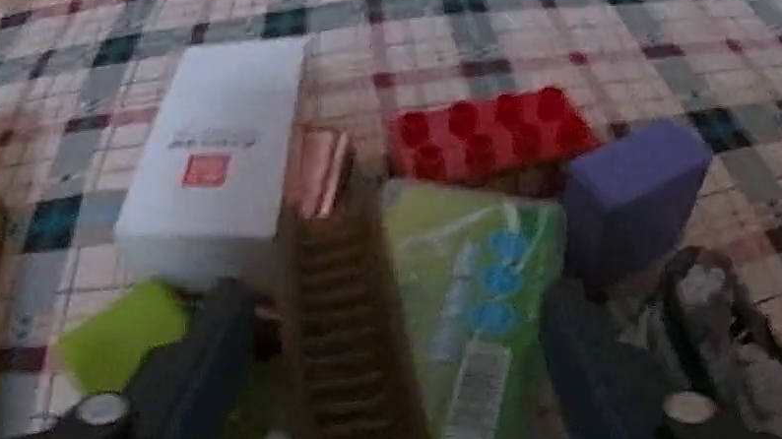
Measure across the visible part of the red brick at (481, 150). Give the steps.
Physical size ≈ 6.5 cm
Endpoints: (390, 165), (593, 133)
Size in pixels = √((593 - 390)² + (165 - 133)²) = 206 px
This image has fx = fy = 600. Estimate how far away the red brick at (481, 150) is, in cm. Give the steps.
Depth = focal length · physical size / size in pixels = 600 · 6.5 / 206 = 18.9 cm
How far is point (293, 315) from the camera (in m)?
0.113
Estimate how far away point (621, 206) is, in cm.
14.2
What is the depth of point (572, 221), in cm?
15.7
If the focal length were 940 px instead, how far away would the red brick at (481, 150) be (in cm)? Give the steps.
Depth = focal length · physical size / size in pixels = 940 · 6.5 / 206 = 29.7 cm
